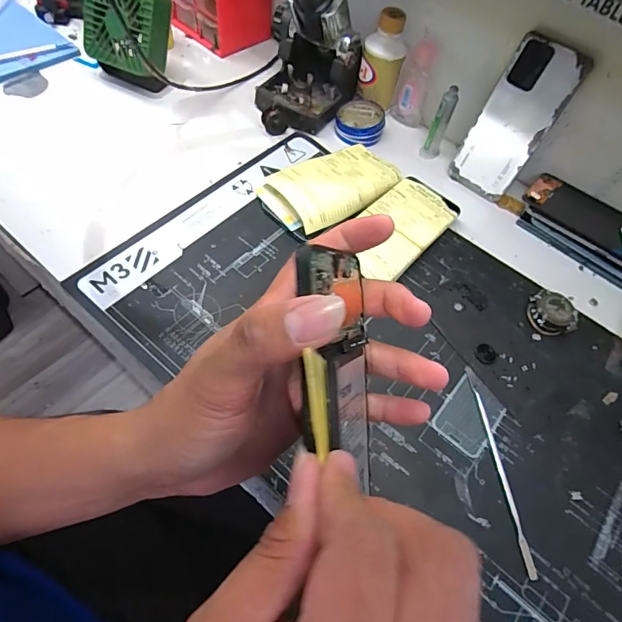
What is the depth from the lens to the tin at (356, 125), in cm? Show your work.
Edge pixels: (335, 122), (385, 122)
True size across the view ≈ 6.5 cm
Size in the image = 385 - 335 = 50 px
Focal length ≈ 430 px
Depth = focal length * true size / size in the image = 430 * 6.5 / 50 = 55.9 cm
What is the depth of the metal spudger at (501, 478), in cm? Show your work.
Edge pixels: (467, 373), (531, 581)
True size across the view ≈ 18.2 cm
Size in the image = sqrt((531 - 467)^2 + (581 - 373)^2) = 218 px
Depth = focal length * true size / size in the image = 430 * 18.2 / 218 = 35.9 cm
